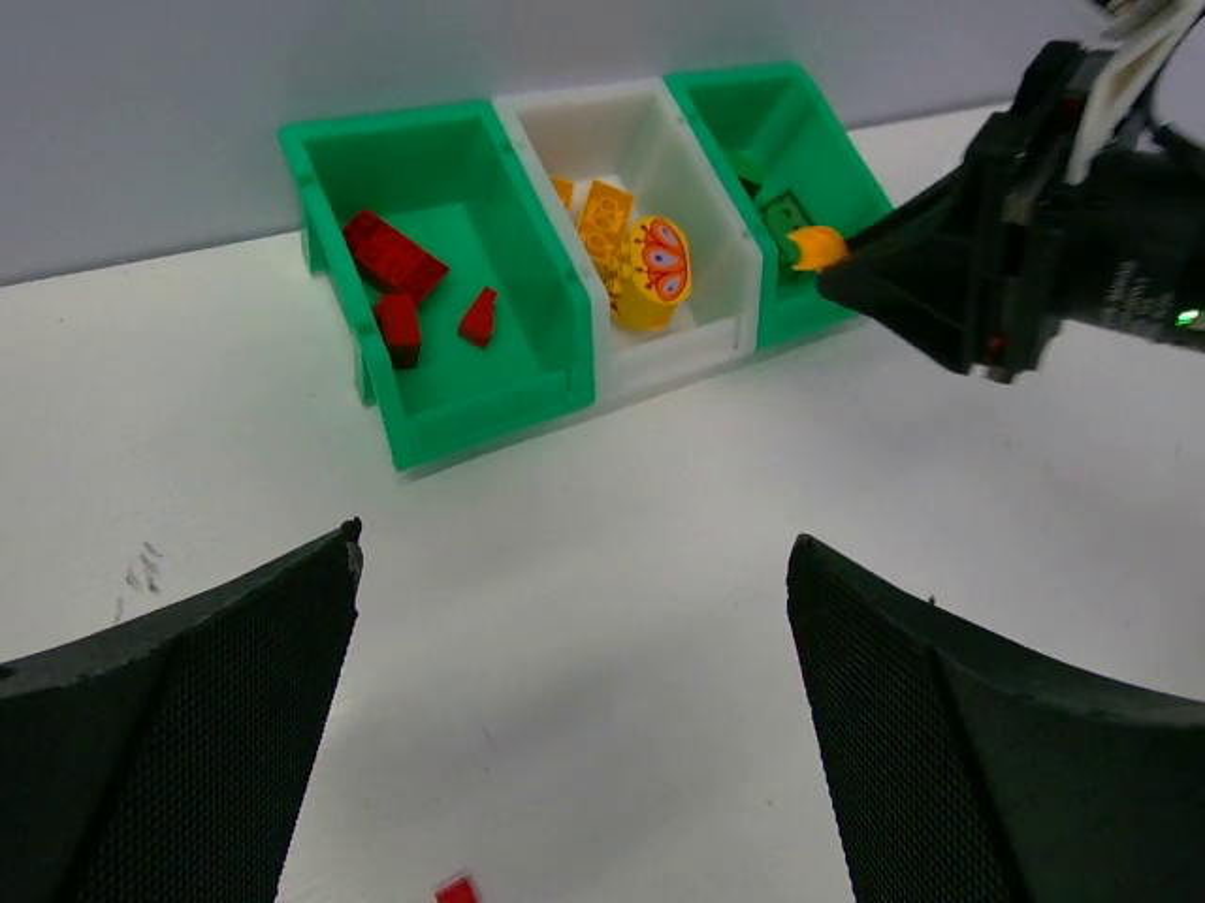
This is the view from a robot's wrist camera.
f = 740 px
### So how long's the white container located at [626, 136]?
[1] 384 mm
[2] 189 mm
[3] 93 mm
[2] 189 mm

### How far is the white container located at [626, 136] located from the small red lego located at [479, 320]?
[1] 636 mm
[2] 171 mm
[3] 330 mm
[4] 88 mm
[2] 171 mm

